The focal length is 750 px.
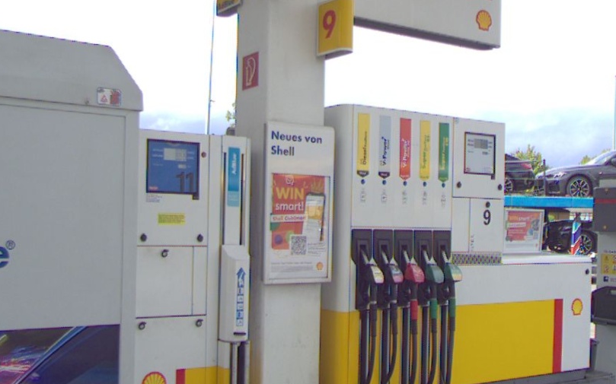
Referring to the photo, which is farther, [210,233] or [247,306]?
[247,306]

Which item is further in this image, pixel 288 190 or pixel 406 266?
pixel 406 266

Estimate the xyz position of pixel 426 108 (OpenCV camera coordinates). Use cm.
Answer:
(75, -51, 479)

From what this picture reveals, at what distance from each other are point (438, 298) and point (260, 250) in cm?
131

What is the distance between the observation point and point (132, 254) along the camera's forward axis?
3753 millimetres

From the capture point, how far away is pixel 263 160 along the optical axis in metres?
4.16

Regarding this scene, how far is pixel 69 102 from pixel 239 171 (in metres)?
1.05

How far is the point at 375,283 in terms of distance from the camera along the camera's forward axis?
4432 mm

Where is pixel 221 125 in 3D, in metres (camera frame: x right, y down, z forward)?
(-0.51, -0.38, 4.46)

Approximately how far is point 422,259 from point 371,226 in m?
0.47

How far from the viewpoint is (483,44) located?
211 inches

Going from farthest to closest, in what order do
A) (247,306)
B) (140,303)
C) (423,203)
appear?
(423,203) > (247,306) > (140,303)

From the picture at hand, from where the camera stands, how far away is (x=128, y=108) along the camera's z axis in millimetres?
3620

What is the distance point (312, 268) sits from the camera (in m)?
4.32

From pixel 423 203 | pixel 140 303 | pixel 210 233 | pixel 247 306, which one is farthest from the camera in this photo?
pixel 423 203

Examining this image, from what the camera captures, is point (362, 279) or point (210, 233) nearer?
point (210, 233)

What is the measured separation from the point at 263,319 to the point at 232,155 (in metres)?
0.90

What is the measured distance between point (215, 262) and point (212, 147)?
596mm

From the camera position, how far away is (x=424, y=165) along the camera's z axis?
482cm

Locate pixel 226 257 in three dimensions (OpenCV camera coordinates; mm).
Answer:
(-430, 332, 3932)

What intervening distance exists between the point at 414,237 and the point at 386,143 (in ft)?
1.93

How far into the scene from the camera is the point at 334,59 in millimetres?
4240

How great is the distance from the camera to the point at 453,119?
16.1 feet
